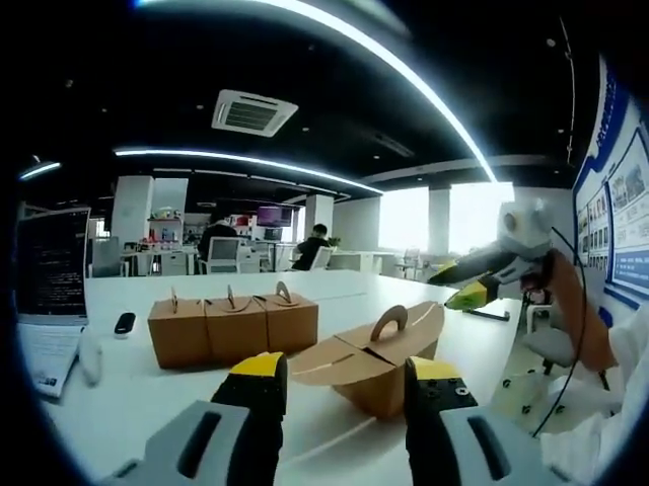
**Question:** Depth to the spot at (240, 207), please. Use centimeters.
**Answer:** 536.6

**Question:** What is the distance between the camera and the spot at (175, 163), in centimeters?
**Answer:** 322.9

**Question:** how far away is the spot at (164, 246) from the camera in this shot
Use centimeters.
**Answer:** 254.8

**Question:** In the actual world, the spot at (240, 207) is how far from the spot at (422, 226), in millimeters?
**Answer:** 4793

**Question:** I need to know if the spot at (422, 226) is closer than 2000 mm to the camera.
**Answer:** no

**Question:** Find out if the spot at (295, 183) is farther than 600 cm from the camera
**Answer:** no

